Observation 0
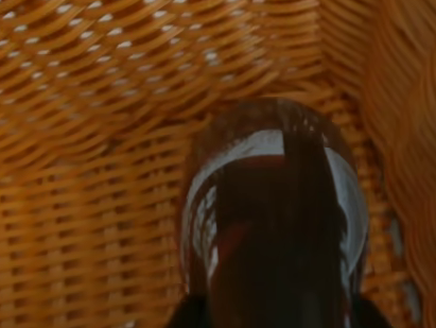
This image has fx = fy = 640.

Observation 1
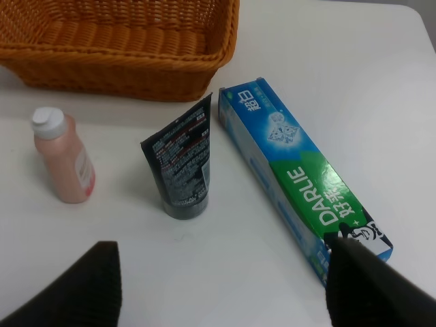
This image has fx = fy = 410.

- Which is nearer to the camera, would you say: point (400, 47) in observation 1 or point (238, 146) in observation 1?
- point (238, 146) in observation 1
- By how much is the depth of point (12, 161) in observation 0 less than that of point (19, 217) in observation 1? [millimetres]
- 161 millimetres
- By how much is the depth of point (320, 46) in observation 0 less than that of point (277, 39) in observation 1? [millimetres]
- 390 millimetres
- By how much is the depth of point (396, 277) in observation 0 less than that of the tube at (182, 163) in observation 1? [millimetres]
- 157 millimetres
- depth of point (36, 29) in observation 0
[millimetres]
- 195 millimetres
